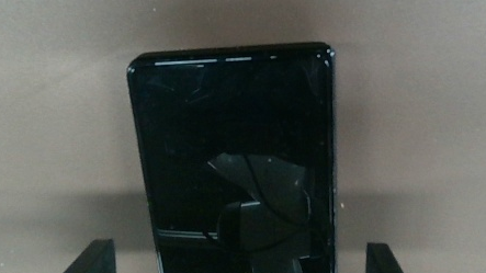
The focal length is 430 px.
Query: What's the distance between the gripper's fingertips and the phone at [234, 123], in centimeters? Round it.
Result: Around 5 centimeters
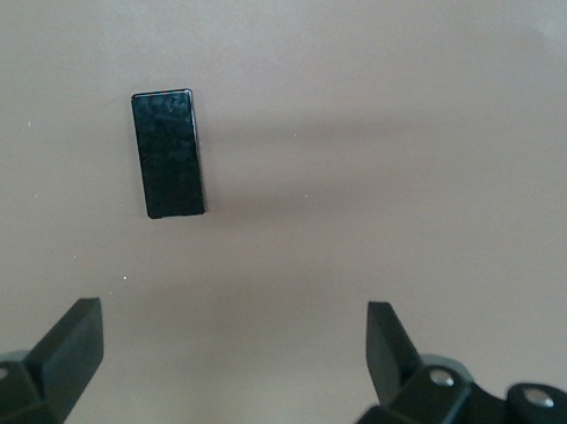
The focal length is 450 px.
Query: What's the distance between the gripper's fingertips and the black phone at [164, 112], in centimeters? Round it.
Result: Around 41 centimeters
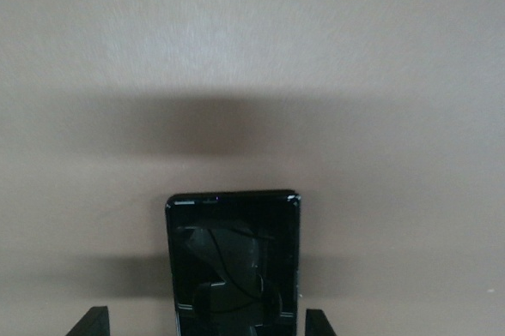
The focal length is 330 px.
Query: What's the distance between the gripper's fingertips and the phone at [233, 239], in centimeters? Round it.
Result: Around 4 centimeters
